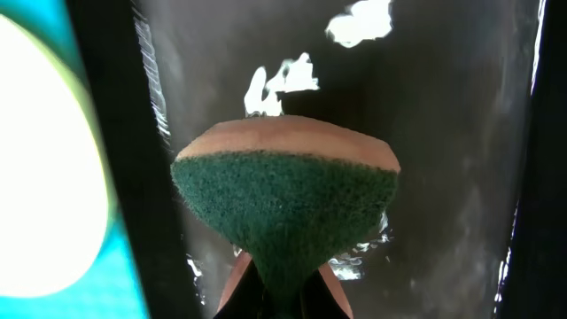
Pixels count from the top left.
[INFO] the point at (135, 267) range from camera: 13.9 centimeters
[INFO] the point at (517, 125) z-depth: 12.6 centimeters
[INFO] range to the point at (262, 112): 14.7 centimeters
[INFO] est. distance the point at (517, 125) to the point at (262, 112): 11.7 centimeters
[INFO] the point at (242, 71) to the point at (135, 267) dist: 10.9 centimeters
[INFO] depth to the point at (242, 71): 14.3 centimeters
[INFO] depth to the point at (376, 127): 13.8 centimeters
